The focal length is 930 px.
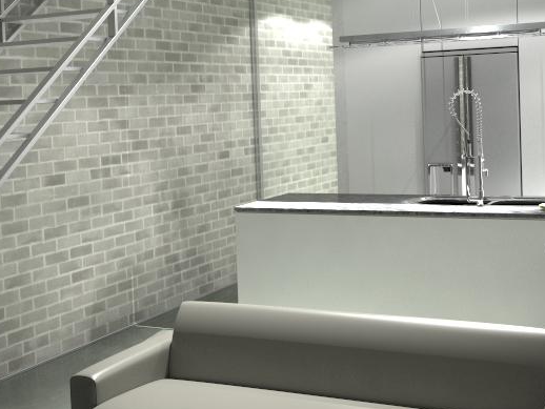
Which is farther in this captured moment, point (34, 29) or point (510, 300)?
point (34, 29)

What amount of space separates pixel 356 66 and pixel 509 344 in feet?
13.9

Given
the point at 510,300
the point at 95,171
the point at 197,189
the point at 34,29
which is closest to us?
the point at 510,300

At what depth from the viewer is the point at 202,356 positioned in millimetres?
4508

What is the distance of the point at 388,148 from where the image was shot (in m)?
7.79

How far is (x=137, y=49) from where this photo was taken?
7.16 metres

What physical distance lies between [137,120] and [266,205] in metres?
1.47

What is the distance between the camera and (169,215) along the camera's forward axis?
7.65 metres

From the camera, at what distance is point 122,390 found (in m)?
4.24

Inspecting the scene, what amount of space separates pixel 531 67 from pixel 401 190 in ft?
4.70

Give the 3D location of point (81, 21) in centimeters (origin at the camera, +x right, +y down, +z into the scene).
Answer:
(-136, -130, 651)

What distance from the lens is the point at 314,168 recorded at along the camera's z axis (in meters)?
8.80

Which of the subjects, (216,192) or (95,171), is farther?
(216,192)

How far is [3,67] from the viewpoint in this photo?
19.0 feet

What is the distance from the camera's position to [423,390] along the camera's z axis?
404 centimetres

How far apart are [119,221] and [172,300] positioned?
3.35ft

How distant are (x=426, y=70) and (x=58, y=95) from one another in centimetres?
299

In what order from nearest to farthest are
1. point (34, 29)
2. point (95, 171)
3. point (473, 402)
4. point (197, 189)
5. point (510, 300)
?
1. point (473, 402)
2. point (510, 300)
3. point (34, 29)
4. point (95, 171)
5. point (197, 189)

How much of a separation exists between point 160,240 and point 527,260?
3.11 metres

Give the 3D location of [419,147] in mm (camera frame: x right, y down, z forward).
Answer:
(1195, -467, 7678)

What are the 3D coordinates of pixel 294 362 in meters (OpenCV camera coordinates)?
(0.10, 0.71, 4.30)

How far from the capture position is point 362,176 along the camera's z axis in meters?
7.92

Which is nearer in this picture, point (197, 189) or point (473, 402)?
point (473, 402)
